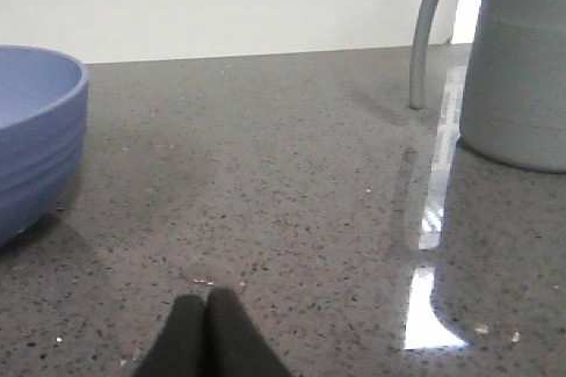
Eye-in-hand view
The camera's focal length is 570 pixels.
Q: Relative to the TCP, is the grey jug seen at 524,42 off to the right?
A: yes
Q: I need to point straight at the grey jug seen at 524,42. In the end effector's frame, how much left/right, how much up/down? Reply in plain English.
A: To center the grey jug seen at 524,42 on the tool axis, the gripper moves 0.168 meters right and 0.033 meters up.
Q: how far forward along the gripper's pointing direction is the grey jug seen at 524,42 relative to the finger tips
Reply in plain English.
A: The approach-axis offset between the TCP and the grey jug seen at 524,42 is 0.205 meters.
